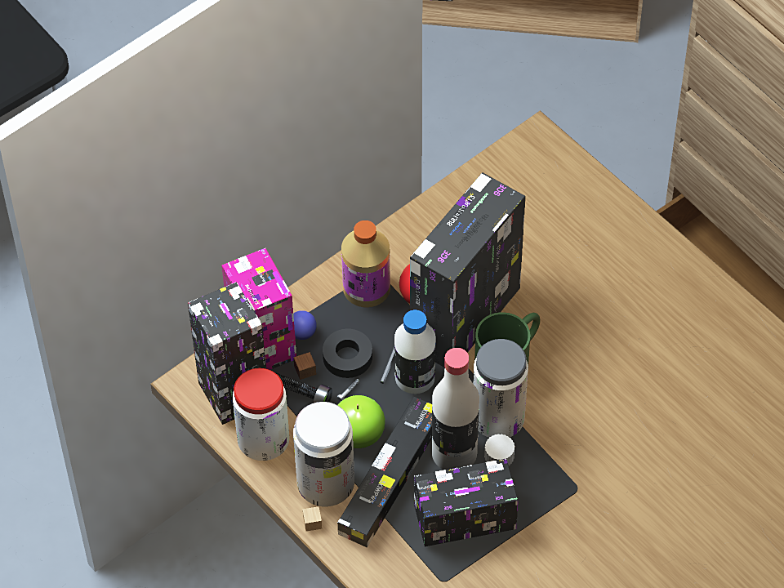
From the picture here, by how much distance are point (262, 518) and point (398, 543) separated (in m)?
1.09

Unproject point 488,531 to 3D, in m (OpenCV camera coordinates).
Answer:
(0.125, 0.306, 3.228)

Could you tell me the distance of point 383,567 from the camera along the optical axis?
321.3 centimetres

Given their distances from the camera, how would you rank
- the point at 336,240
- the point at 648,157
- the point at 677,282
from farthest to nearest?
1. the point at 648,157
2. the point at 336,240
3. the point at 677,282

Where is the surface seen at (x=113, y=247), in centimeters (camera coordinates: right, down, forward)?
(-40.3, -6.7, 361.6)

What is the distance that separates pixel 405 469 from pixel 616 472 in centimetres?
28.1

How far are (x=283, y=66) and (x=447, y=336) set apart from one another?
538 millimetres

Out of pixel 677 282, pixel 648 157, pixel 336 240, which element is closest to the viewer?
pixel 677 282

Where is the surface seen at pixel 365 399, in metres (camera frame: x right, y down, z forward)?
(-0.035, 0.139, 3.283)

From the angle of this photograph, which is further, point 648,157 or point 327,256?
point 648,157

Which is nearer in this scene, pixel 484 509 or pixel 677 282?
pixel 484 509

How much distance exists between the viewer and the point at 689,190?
4451mm

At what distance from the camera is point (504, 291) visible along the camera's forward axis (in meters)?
3.40

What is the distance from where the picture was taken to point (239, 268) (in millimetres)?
3288

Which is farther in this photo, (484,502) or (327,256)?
(327,256)

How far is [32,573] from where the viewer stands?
4.24 m

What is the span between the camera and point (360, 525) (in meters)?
3.21

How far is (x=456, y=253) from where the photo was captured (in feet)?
10.58

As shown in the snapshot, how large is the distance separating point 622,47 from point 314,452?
1940mm

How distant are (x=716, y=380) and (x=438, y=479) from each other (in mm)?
433

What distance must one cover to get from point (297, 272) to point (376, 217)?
0.547 feet

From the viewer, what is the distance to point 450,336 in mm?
3309

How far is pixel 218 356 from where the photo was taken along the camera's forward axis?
3.20 metres
